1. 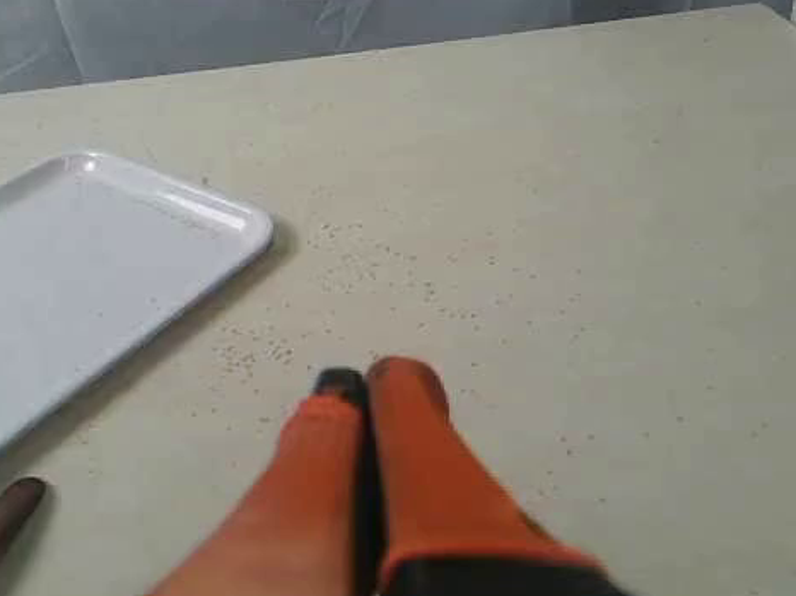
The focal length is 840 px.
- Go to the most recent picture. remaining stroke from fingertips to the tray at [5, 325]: 28.1 centimetres
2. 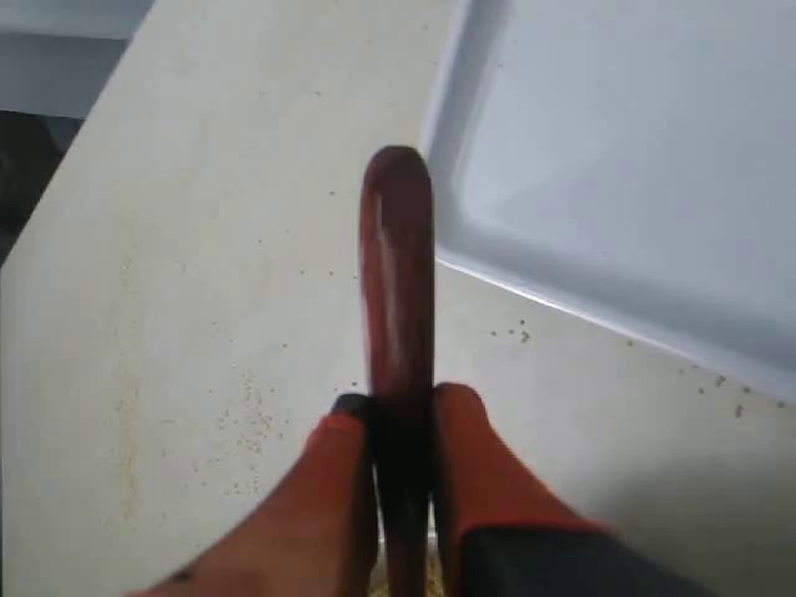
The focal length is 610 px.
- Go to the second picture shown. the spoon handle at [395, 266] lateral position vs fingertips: left: 0.2 centimetres
